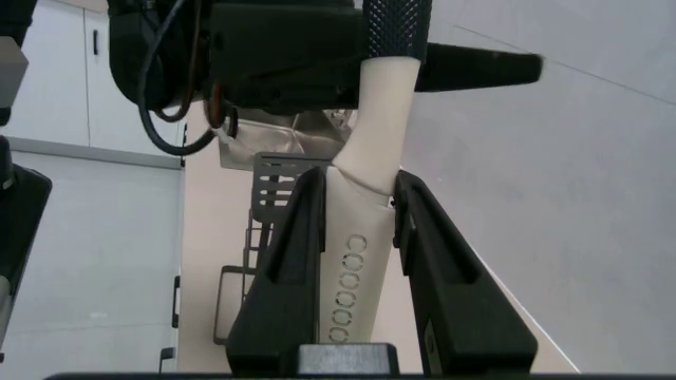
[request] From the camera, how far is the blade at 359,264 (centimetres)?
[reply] 12.3
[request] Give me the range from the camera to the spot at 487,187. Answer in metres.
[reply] 0.744
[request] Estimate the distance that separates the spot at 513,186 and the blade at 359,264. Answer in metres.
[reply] 0.660
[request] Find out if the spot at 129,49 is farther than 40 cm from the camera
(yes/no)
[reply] No
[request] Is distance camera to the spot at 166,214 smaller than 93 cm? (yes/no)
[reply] No
